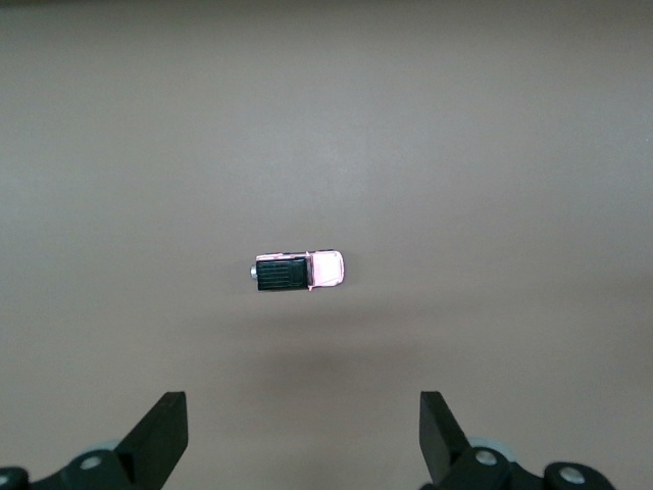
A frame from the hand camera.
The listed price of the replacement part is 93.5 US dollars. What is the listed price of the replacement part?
93.5 US dollars

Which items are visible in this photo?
A small pink and black toy vehicle and two dark gripper fingers are visible against a plain greyish surface.

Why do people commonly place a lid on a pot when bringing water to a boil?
A lid traps heat and steam, which helps the water boil more quickly.

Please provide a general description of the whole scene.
The photo shows a small pink toy vehicle with a black roof on a plain, greyish surface. Two dark gripper fingers with visible round fasteners extend into the frame from the bottom corners. The rest of the surface is empty, apart from soft shadows.

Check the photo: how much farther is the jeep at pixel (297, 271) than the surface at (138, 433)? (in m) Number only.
0.433

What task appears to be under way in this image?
A gripper appears to be positioned to approach or pick up a small toy vehicle, although it is not holding it.

